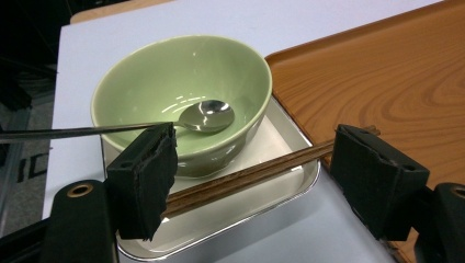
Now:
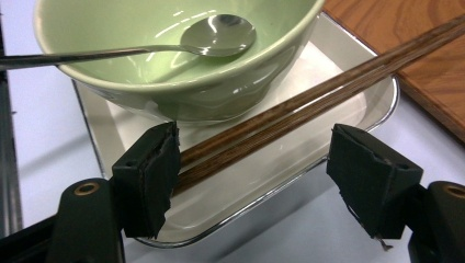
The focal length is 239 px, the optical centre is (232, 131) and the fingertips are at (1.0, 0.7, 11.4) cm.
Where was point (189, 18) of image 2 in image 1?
[186, 100]
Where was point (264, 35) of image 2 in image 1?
[239, 119]
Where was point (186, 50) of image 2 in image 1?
[183, 126]
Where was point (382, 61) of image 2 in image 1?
[310, 151]
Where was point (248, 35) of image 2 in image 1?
[228, 118]
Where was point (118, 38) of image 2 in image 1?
[138, 114]
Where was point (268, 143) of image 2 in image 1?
[222, 197]
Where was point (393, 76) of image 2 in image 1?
[318, 160]
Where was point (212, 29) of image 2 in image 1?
[204, 111]
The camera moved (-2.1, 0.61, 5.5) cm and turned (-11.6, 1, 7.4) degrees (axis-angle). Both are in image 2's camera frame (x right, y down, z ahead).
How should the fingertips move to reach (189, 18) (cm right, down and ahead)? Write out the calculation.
Match in image 1: (186, 100)
Lens distortion: small
With the camera's turn undone = (186, 100) rotated by (11.6, -1, -7.4) degrees = (172, 56)
Disparity in y = 56 − 18 = 38 px
Pixels from centre = 56 − 131 = -75 px
Depth = (focal length × move down − pixels from centre × move ahead) / disparity = (239 × 0.61 − (-75) × 5.5) / 38 = (145.79 − (-412.5)) / 38 = 558.29 / 38 = 14.7 cm
Right of the camera ≈ -2.7 cm
Down from the camera ≈ -7.1 cm
Offset = (right, down, depth) − fingertips = (-2.7, -7.1, 14.7) − (1.0, 0.7, 11.4) = (-3.7, -7.8, 3.3) cm
If I closed now, would that point be between the fingertips? no
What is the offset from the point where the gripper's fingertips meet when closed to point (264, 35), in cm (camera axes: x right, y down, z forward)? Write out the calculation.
Match in image 1: (239, 119)
Lens distortion: small
With the camera's turn undone = (239, 119) rotated by (11.6, -1, -7.4) degrees = (230, 69)
Disparity in x = 230 − 264 = -34 px
Pixels from centre = 230 − 232 = -2 px
Depth = (focal length × move right − pixels from centre × move ahead) / disparity = (239 × (-2.1) − (-2) × 5.5) / (-34) = (-501.9 − (-11)) / (-34) = -490.9 / (-34) = 14.4 cm
Right of the camera = (x − centre x) × depth / focal length = (264 − 232) × 14.4 / 239 = 1.9 cm
Down from the camera = (y − centre y) × depth / focal length = (35 − 131) × 14.4 / 239 = -5.8 cm
Offset = (right, down, depth) − fingertips = (1.9, -5.8, 14.4) − (1.0, 0.7, 11.4) = (0.9, -6.5, 3.0) cm
If I closed now, would that point be between the fingertips? no
